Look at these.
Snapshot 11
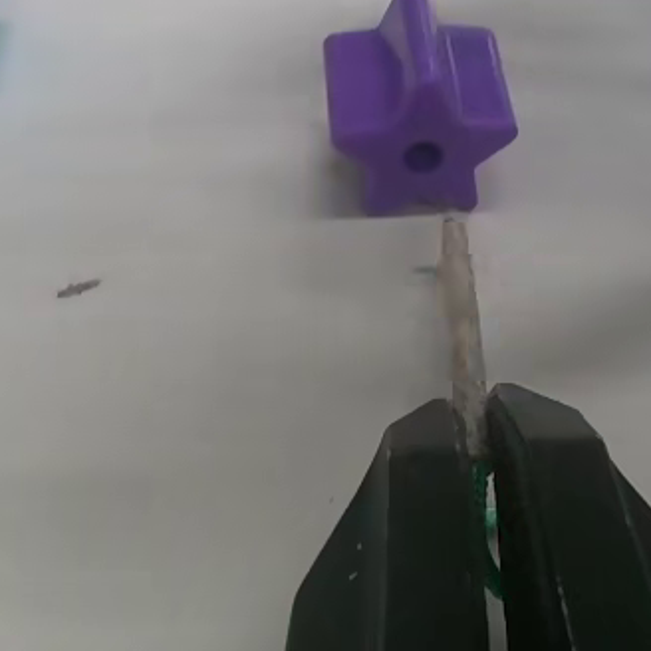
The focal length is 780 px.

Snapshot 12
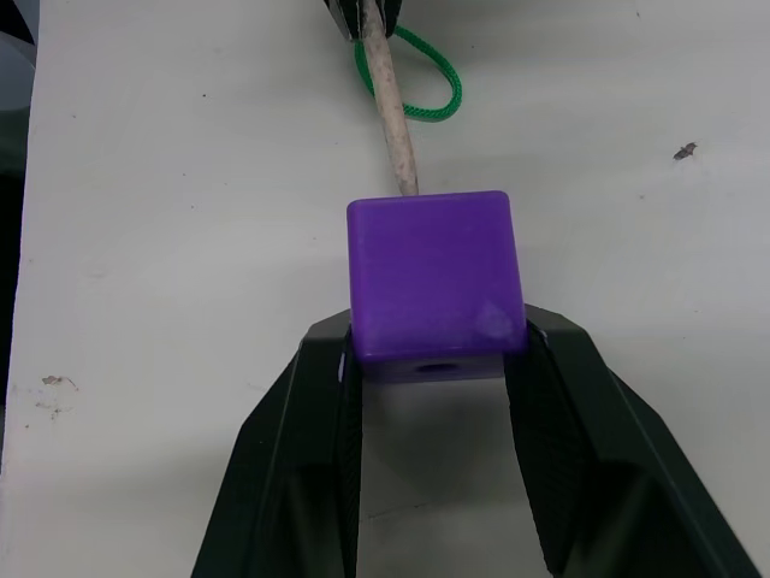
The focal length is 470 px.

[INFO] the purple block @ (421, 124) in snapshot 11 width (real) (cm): 3
